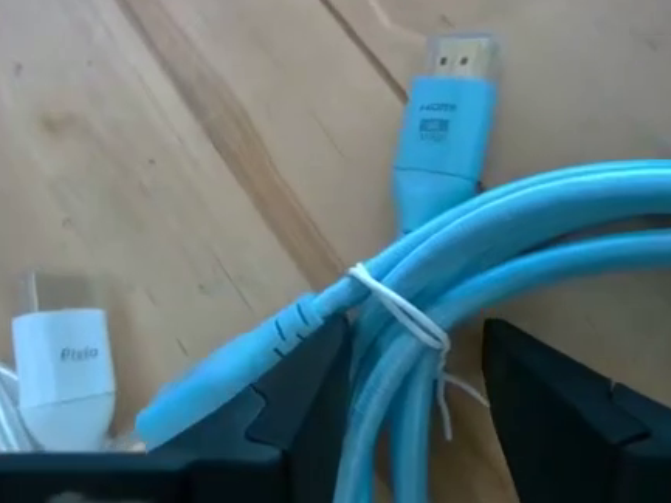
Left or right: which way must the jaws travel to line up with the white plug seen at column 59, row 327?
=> Left
